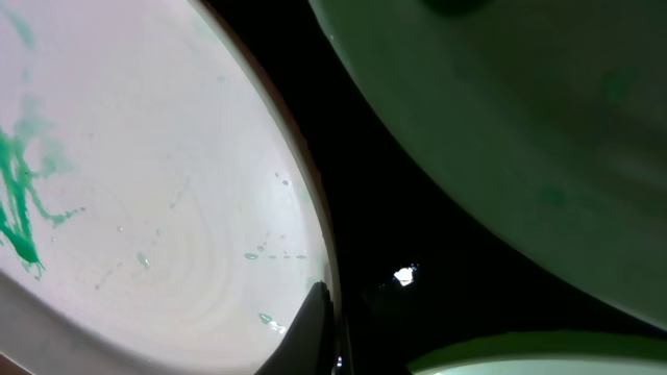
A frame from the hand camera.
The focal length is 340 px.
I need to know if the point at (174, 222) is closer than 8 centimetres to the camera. no
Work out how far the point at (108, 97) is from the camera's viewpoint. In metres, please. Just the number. 0.094
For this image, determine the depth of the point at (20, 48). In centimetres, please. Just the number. 9.4
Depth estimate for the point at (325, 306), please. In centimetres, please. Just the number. 7.7
